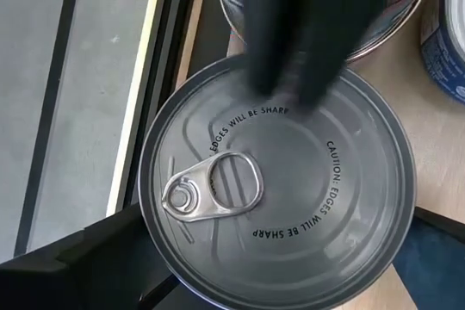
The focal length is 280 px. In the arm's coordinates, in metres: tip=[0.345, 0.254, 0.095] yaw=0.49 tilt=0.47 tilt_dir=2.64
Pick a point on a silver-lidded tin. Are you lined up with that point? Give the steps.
Silver-lidded tin: at (292, 254)
Going straight down, the gripper lands at: (271, 206)
Error right in the image ≈ 0.010 m
Error up in the image ≈ -0.012 m
Image right, in the arm's axes = (cos(yaw), sin(yaw)) = (cos(0.49), sin(0.49)) = (0.882, 0.471)
Image up, in the arm's axes = (-sin(yaw), cos(yaw)) = (-0.471, 0.882)
Move = error right × image right + error up × image up = 0.010 × (0.882, 0.471) + (-0.012) × (-0.471, 0.882) = (0.014, -0.006) m
Target = tip + move = (0.345, 0.254) + (0.014, -0.006) = (0.359, 0.248) m
Distance to move = √(0.014² + (-0.006)²) = 0.015 m
Lined up (within 0.02 m)? 0.015 < 0.02, so yes
